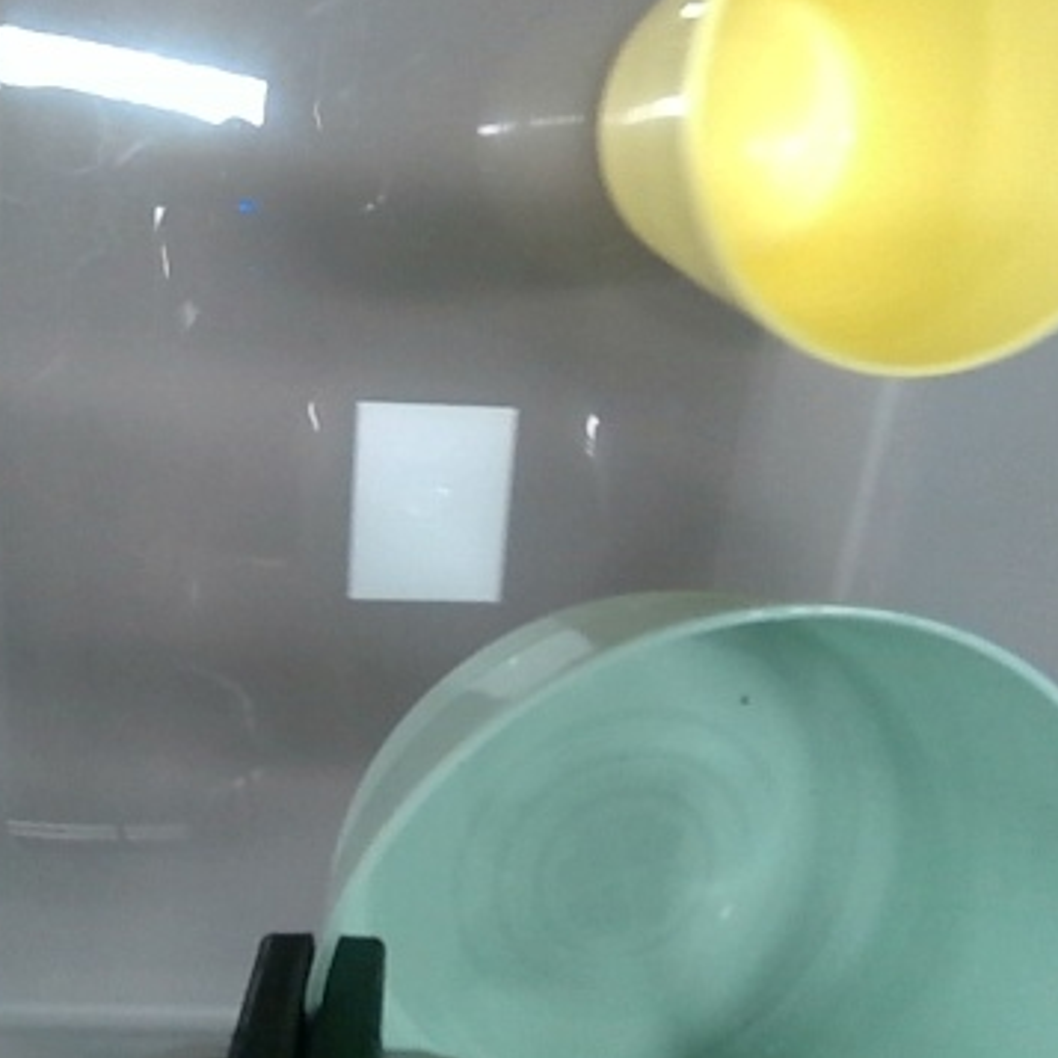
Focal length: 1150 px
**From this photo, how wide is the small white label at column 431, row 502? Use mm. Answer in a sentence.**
The width across the small white label at column 431, row 502 works out to 36 millimetres.

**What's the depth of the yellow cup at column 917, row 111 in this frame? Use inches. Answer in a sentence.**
The yellow cup at column 917, row 111 appears at a camera distance of 8.7 inches.

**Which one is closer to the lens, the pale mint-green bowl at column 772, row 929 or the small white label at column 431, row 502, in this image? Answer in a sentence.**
Between the pale mint-green bowl at column 772, row 929 and the small white label at column 431, row 502, the one more in the foreground is the pale mint-green bowl.

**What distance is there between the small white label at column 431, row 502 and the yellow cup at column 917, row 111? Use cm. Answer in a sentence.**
The actual distance between the small white label at column 431, row 502 and the yellow cup at column 917, row 111 is close to 12.4 centimetres.

